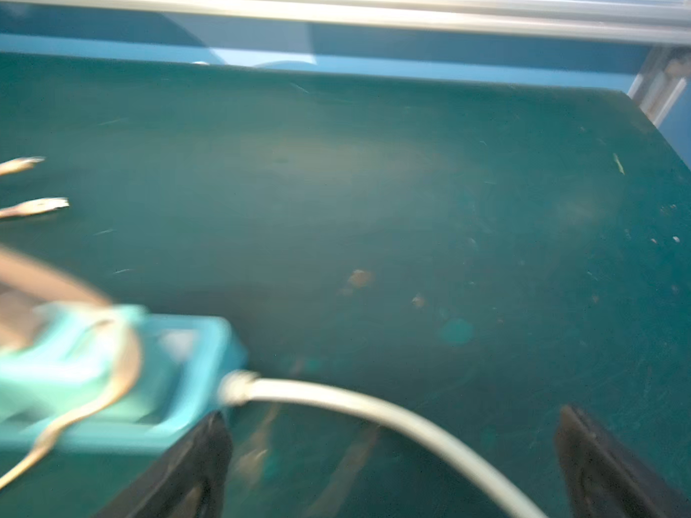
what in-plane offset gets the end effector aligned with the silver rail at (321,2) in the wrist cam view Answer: Left: 2.8in and up: 5.6in
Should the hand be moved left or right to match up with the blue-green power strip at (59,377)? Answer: Left
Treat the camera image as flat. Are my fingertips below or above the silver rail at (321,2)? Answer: Below
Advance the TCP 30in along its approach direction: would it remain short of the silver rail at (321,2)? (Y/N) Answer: N
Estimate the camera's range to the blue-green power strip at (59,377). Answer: About 4.6in
